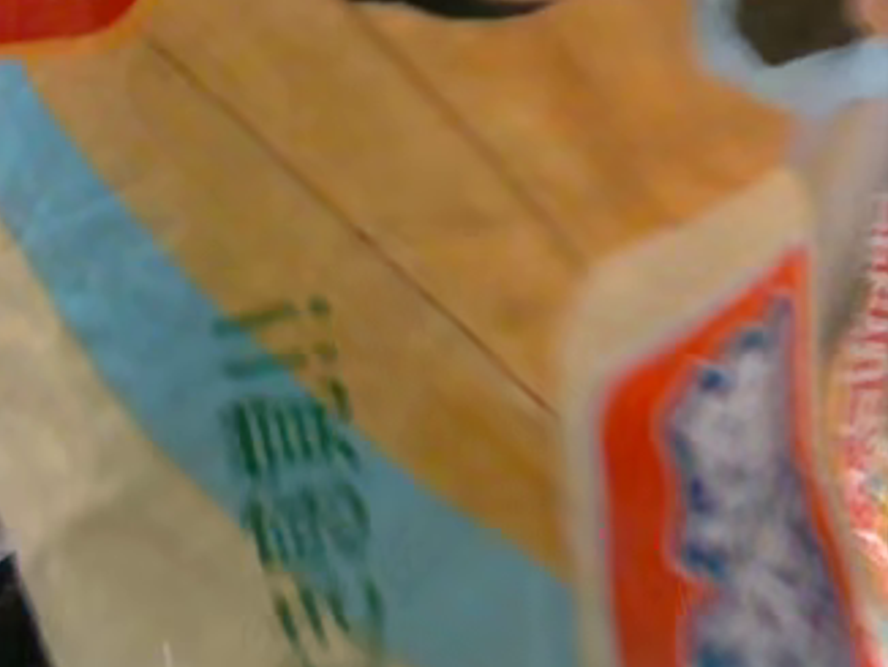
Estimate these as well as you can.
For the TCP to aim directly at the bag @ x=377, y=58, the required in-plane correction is 1 centimeter left and 6 centimeters up.
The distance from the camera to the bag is 6 centimeters.
